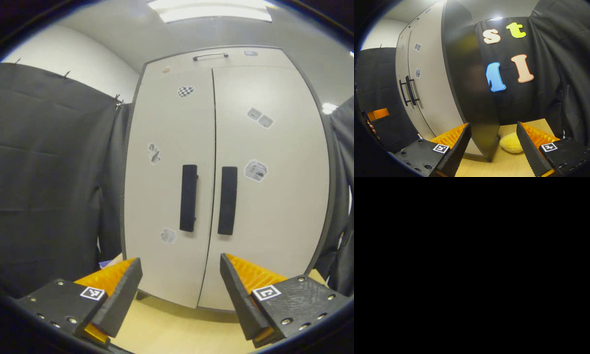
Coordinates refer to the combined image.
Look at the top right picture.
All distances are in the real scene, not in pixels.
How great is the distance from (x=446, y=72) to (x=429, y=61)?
94 mm

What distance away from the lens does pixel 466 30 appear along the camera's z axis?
394 mm

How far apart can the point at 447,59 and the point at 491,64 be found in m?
0.638

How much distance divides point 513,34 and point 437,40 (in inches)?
36.11

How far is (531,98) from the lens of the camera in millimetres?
765

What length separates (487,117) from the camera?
416mm

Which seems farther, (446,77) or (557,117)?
(557,117)

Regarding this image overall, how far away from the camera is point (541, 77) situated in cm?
71.2

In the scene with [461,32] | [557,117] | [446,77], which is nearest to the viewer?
[446,77]

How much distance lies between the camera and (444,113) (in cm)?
30.5

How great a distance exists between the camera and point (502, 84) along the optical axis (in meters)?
0.793

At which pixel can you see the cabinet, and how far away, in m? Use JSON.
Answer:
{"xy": [428, 74], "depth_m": 0.294}

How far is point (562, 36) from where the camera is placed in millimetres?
326

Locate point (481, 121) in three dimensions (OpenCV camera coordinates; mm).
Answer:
(36, 155, 362)

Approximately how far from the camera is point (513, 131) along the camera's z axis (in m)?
0.585

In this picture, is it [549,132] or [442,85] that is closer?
[442,85]

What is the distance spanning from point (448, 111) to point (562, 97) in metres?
0.922

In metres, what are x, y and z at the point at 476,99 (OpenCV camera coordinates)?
(0.016, 0.049, 0.363)
